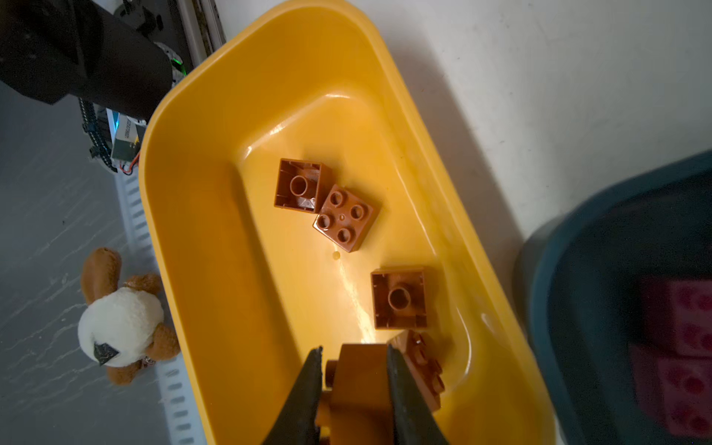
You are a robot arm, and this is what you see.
camera view, up or down, to get the fingers pointed at the yellow-orange plastic tray seen at x=300, y=91 -> up
In the hand cam, gripper up or down to aim squarely at the brown square four-stud plastic brick seen at x=305, y=181? -> up
hmm, the brown square four-stud plastic brick seen at x=305, y=181... left of my hand or right? -> left
Guess how far the dark teal plastic tray seen at x=639, y=230 is from the lens. -> 5.2 inches
Is the brown square four-stud plastic brick seen at x=305, y=181 beyond where the jaws end up after a 1.9 inches advance along their pointing direction? True or false? -> true
How much should the claw move across and up or down to aim at the dark teal plastic tray seen at x=639, y=230? -> right: 6.0 inches; up: 0.9 inches
Tell me the sideways distance I'd have to cover to line up with the yellow-orange plastic tray seen at x=300, y=91. -> left: 1.4 inches
